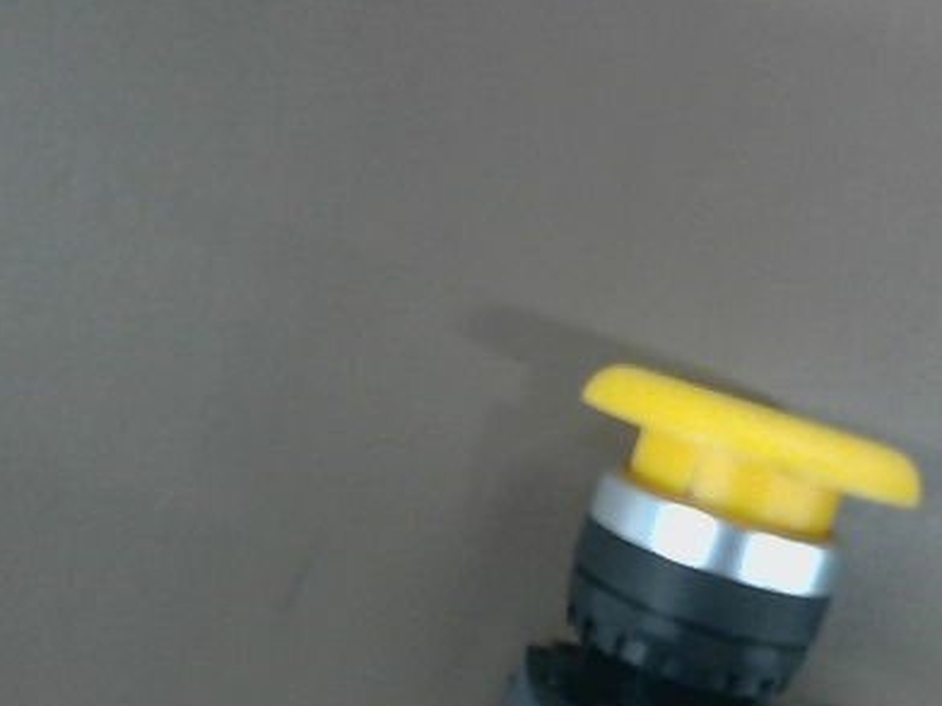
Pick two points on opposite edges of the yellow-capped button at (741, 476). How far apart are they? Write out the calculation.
True span ~ 1.2 cm
Endpoints: (728, 517), (765, 405)
Span in the image = sqrt((765 - 728)**2 + (517 - 405)**2) = 118 px
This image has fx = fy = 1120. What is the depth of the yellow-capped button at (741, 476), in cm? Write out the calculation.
Depth = focal length * true span / span in the image = 1120 * 1.2 / 118 = 11.4 cm
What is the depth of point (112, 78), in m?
0.134
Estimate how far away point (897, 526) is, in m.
0.150
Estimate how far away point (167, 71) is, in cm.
13.4
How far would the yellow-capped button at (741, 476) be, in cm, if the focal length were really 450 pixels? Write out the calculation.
Depth = focal length * true span / span in the image = 450 * 1.2 / 118 = 4.6 cm
